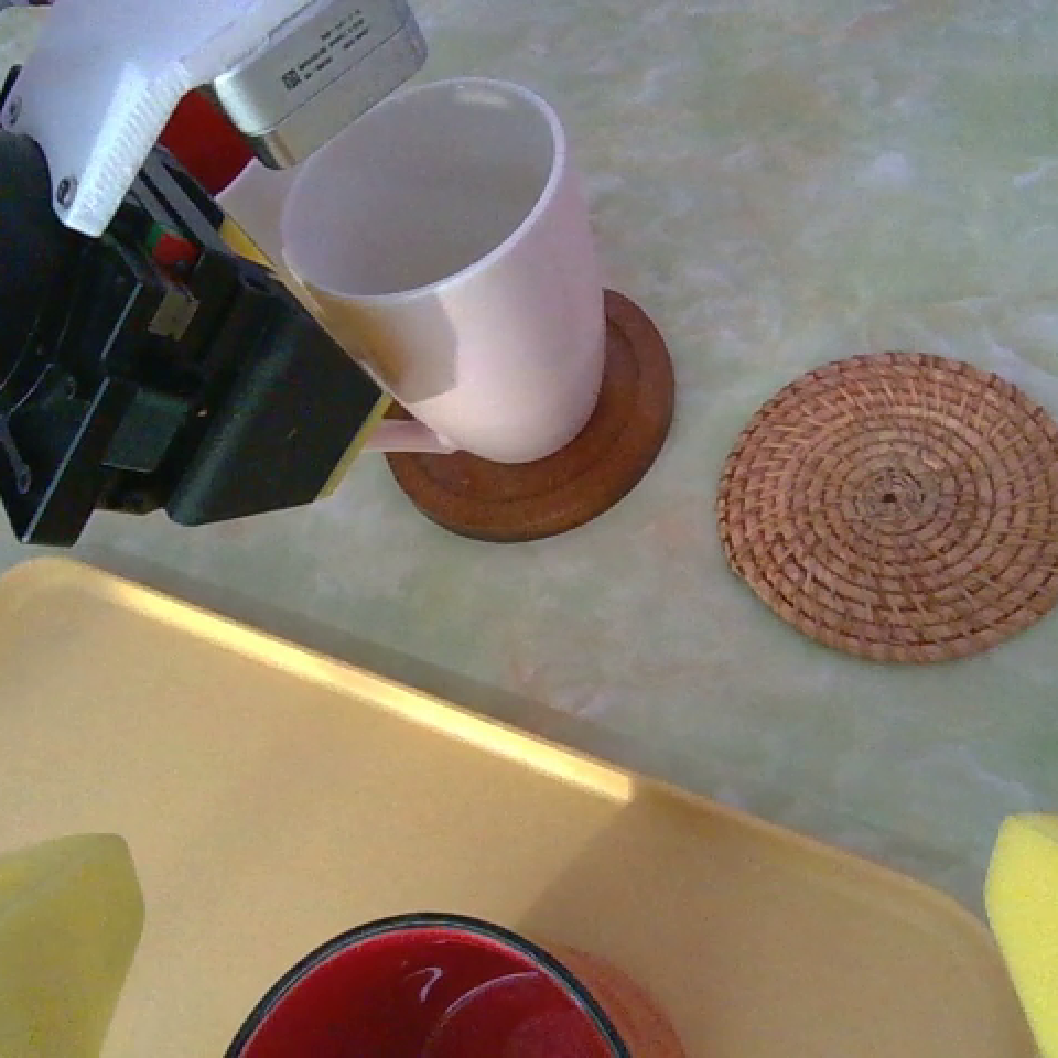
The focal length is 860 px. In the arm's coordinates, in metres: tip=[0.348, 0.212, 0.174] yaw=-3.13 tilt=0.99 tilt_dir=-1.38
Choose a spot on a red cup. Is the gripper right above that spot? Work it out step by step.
Red cup: pixel (430, 1003)
Going straight down, the gripper lands at: (723, 959)
Error right in the picture ≈ -0.072 m
Error up in the picture ≈ -0.009 m
Picture right, in the arm's axes = (cos(yaw), sin(yaw)) = (cos(-3.13), sin(-3.13)) = (-1.000, -0.012)
Picture up, in the arm's axes = (-sin(yaw), cos(yaw)) = (0.012, -1.000)
Move = error right × picture right + error up × picture up = -0.072 × (-1.000, -0.012) + (-0.009) × (0.012, -1.000) = (0.072, 0.010) m
New position = tip + move = (0.348, 0.212) + (0.072, 0.010) = (0.420, 0.222) m
Length of the move = √(0.072² + 0.010²) = 0.073 m
Lined up (within 0.02 m)? 0.073 ≥ 0.02, so no
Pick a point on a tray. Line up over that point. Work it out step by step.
Tray: pixel (166, 750)
Going straight down, the gripper lands at: (723, 959)
Error right in the picture ≈ -0.182 m
Error up in the picture ≈ 0.070 m
Picture right, in the arm's axes = (cos(yaw), sin(yaw)) = (cos(-3.13), sin(-3.13)) = (-1.000, -0.012)
Picture up, in the arm's axes = (-sin(yaw), cos(yaw)) = (0.012, -1.000)
Move = error right × picture right + error up × picture up = -0.182 × (-1.000, -0.012) + 0.070 × (0.012, -1.000) = (0.183, -0.068) m
New position = tip + move = (0.348, 0.212) + (0.183, -0.068) = (0.531, 0.144) m
Length of the move = √(0.183² + (-0.068)²) = 0.195 m
Lined up to begin with (within 0.02 m)? 0.195 ≥ 0.02, so no
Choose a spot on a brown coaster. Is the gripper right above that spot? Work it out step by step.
Brown coaster: pixel (618, 430)
Going straight down, the gripper lands at: (723, 959)
Error right in the picture ≈ -0.015 m
Error up in the picture ≈ 0.163 m
Picture right, in the arm's axes = (cos(yaw), sin(yaw)) = (cos(-3.13), sin(-3.13)) = (-1.000, -0.012)
Picture up, in the arm's axes = (-sin(yaw), cos(yaw)) = (0.012, -1.000)
Move = error right × picture right + error up × picture up = -0.015 × (-1.000, -0.012) + 0.163 × (0.012, -1.000) = (0.017, -0.163) m
New position = tip + move = (0.348, 0.212) + (0.017, -0.163) = (0.365, 0.049) m
Length of the move = √(0.017² + (-0.163)²) = 0.164 m
Lined up (within 0.02 m)? 0.164 ≥ 0.02, so no
